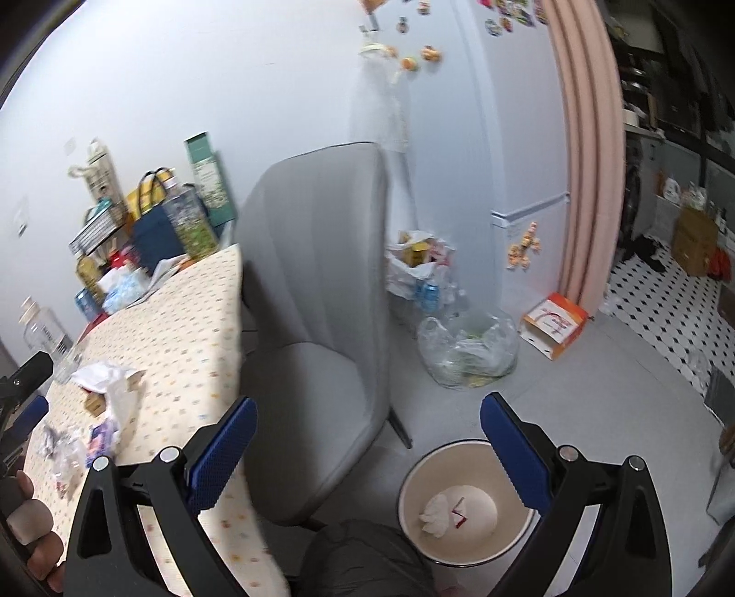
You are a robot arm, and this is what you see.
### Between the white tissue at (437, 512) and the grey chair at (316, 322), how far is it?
0.558 m

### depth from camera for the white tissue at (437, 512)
0.535 m

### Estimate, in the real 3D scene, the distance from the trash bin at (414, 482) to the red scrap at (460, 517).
0.222 m

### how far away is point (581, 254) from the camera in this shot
0.904 m

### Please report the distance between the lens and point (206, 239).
0.603 m

